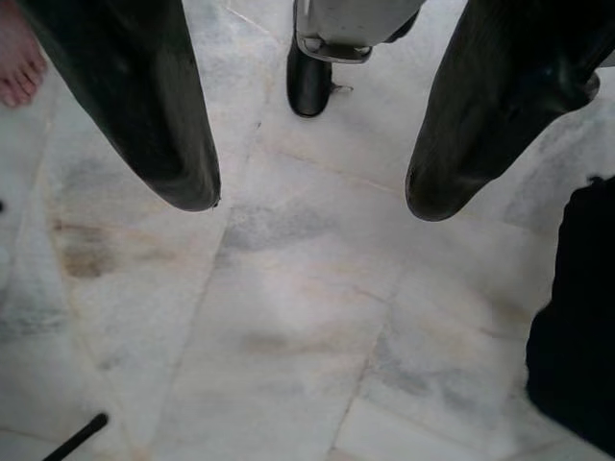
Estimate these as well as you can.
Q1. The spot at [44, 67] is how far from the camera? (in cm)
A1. ~59.6 cm.

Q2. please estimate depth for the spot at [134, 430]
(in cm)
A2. ~70.7 cm.

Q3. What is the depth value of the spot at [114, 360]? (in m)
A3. ~0.687 m.

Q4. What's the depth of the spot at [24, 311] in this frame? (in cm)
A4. ~66.4 cm.

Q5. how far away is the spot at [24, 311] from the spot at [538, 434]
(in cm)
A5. ~98.6 cm.

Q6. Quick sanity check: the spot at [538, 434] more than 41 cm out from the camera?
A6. Yes.

